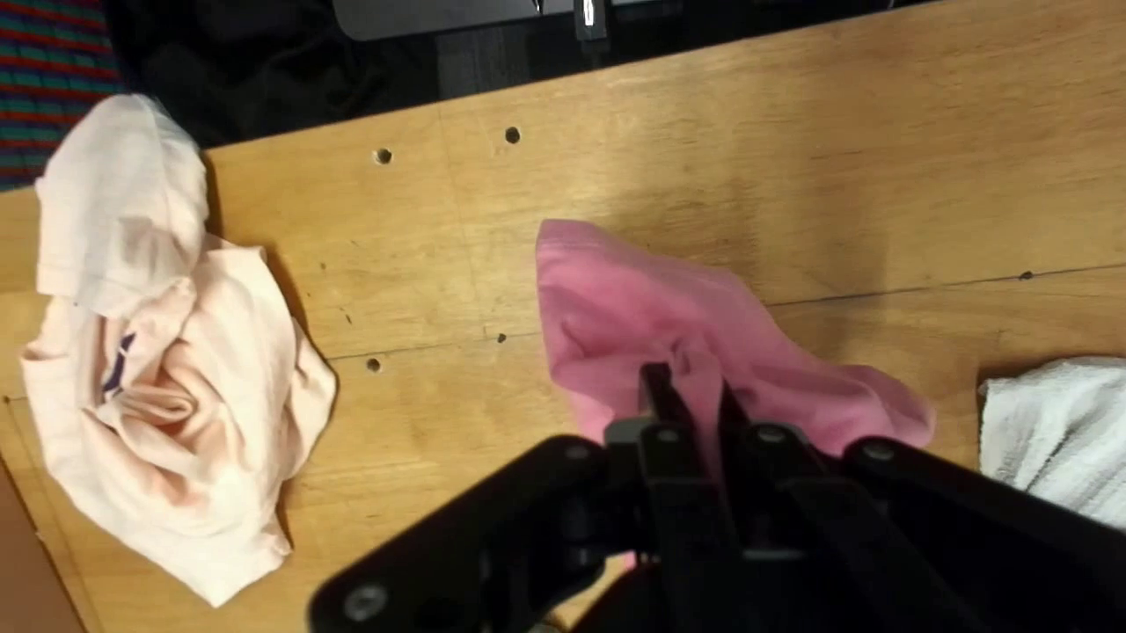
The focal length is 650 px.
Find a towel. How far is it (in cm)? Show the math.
Location: (181, 381)
Endpoints: (39, 179), (282, 559)
Apparent size = √((282 − 39)² + (559 − 179)²) = 451 px
True size ≈ 30.3 cm
Distance = focal length × true size / apparent size = 650 × 30.3 / 451 = 43.7 cm
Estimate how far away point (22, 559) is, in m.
0.495
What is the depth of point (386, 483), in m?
0.445
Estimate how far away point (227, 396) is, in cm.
39.9
